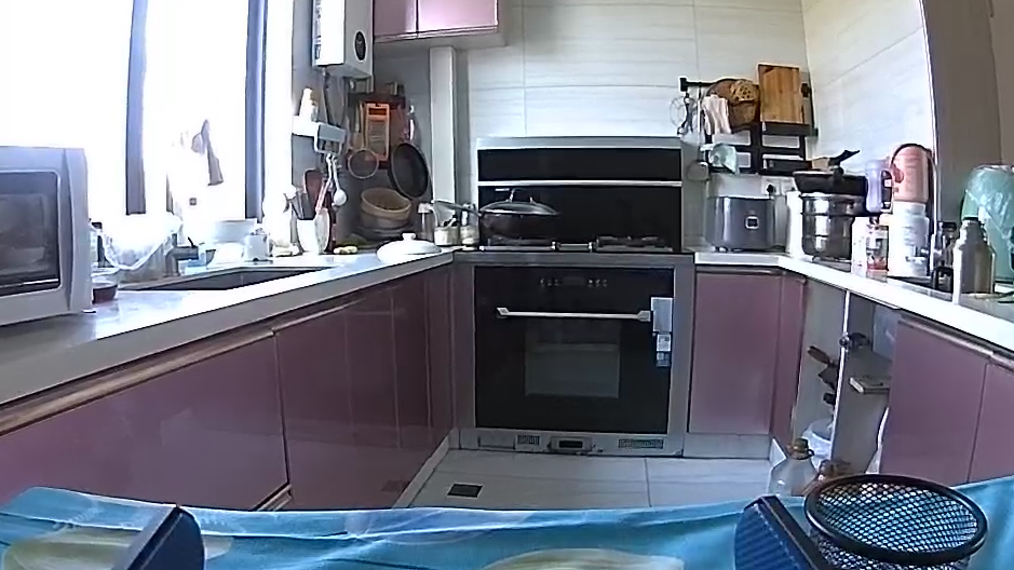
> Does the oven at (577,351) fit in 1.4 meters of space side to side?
Yes.
